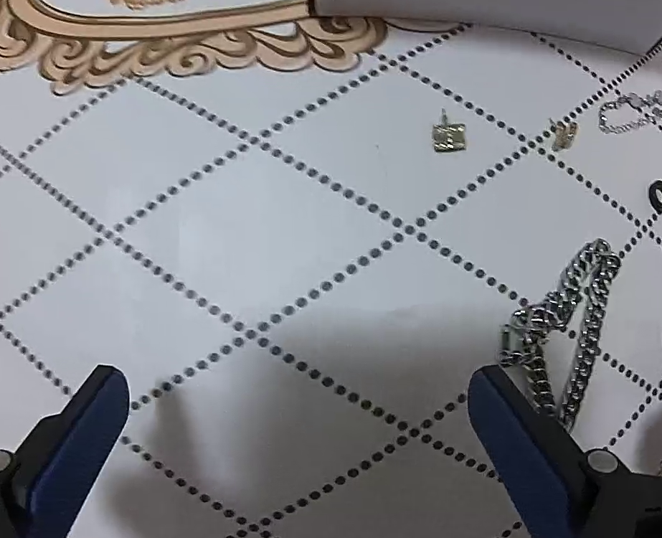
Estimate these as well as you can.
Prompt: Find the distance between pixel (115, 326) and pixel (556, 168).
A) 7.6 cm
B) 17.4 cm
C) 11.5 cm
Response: B

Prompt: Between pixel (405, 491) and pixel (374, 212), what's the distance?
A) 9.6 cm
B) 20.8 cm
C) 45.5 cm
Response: A

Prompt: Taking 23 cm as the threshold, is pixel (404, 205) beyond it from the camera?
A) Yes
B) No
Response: B

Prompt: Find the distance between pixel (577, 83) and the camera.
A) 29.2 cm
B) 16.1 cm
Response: B

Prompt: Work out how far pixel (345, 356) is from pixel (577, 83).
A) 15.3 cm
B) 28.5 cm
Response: A

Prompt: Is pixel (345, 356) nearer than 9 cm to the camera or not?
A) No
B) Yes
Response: A

